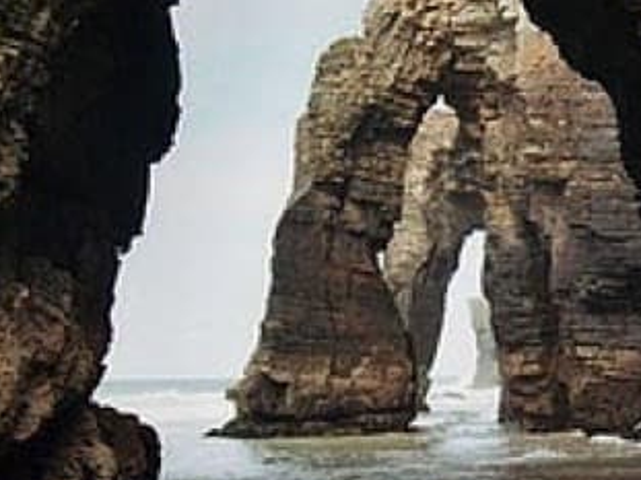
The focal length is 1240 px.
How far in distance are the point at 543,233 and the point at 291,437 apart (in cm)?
988

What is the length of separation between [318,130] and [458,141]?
11.2 metres

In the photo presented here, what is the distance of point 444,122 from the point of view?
49095 mm

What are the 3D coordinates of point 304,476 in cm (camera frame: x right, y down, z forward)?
(-27, 407, 2124)

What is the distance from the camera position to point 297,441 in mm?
33565

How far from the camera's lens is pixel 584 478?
61.3ft

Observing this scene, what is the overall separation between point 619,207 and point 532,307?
5.41 metres

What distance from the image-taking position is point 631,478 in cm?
1844

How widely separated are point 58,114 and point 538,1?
290 inches

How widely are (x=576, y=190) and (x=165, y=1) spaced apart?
22.0 meters

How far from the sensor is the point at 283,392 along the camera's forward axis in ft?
117

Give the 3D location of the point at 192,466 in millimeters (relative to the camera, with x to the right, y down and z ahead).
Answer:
(-2525, 4555, 25071)

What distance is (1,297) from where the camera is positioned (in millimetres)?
11009

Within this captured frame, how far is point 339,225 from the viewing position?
3703 centimetres

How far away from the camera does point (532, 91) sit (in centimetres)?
3718

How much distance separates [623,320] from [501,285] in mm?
5498

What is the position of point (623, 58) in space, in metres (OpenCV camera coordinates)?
(4.08, -2.44, 16.50)

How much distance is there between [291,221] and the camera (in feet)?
121
